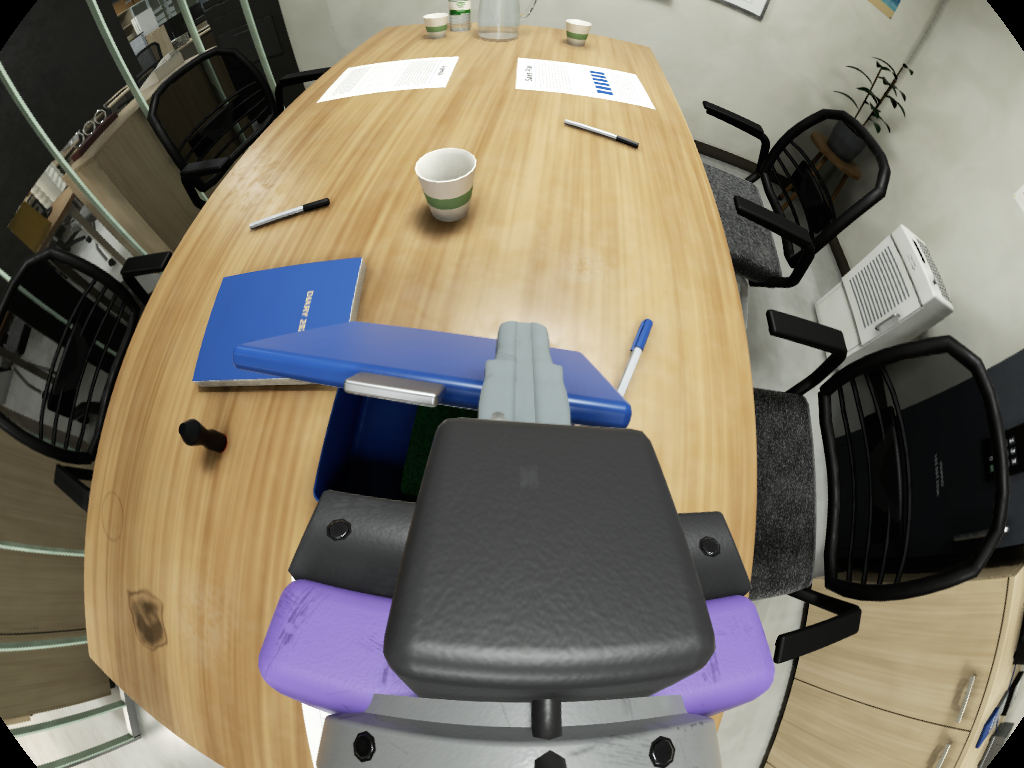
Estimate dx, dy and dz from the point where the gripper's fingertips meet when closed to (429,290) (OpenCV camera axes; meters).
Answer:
(-0.096, -0.083, 0.227)

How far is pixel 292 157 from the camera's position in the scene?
0.488 meters

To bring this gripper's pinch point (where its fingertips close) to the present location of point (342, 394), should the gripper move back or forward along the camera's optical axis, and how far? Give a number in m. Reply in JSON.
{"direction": "forward", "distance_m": 0.128}

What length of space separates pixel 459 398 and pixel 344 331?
128 mm

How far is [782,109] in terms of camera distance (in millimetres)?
1208

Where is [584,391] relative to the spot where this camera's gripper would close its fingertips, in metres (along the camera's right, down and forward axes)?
(0.027, 0.024, -0.008)

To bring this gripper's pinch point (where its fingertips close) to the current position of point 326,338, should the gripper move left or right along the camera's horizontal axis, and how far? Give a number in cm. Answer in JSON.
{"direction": "left", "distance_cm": 11.4}

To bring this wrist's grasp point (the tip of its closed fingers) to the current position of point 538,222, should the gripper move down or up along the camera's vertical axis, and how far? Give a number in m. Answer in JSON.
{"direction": "up", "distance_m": 0.185}

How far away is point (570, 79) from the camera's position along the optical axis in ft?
2.001

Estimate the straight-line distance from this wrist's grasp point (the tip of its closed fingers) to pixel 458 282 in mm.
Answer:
258

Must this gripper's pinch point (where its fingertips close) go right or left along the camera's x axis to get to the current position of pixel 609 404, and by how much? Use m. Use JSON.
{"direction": "right", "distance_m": 0.036}

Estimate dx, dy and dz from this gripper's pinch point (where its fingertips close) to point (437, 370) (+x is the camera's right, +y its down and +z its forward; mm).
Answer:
(-37, 15, -9)

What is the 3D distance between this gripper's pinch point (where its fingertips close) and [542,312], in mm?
231

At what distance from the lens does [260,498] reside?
30.5 cm

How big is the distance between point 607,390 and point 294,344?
0.161 metres

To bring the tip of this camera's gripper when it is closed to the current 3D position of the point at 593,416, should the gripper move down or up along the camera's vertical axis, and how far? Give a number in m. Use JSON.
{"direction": "down", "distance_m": 0.034}

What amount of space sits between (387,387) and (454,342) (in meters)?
0.112

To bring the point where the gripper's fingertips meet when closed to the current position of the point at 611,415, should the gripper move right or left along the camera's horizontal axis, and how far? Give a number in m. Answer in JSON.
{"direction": "right", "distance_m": 0.037}

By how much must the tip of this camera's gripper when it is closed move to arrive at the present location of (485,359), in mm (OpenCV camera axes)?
(-19, 7, 31)

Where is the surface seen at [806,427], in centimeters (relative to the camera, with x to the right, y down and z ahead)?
(64.7, 9.6, 62.4)
